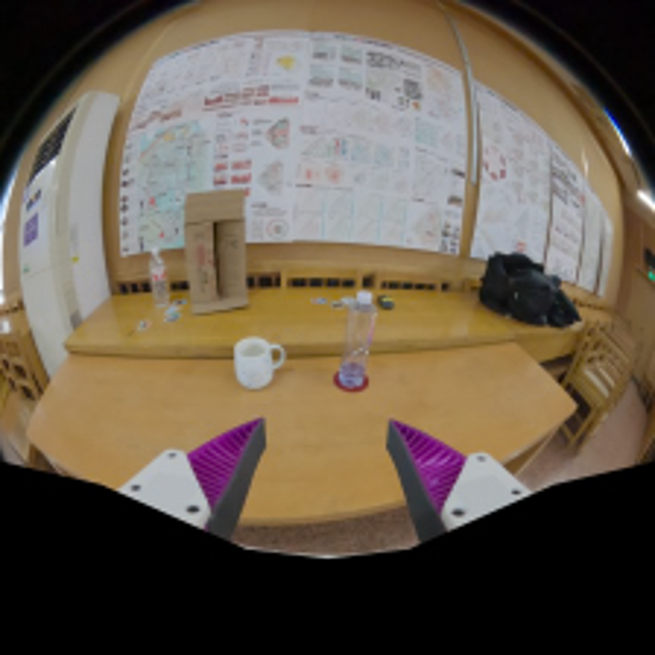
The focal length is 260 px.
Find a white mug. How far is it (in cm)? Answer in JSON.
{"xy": [252, 361], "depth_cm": 54.0}
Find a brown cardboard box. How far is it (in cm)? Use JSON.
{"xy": [214, 220], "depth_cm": 75.3}
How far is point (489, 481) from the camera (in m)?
0.071
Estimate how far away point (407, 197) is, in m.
1.002
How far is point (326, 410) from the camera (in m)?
0.545
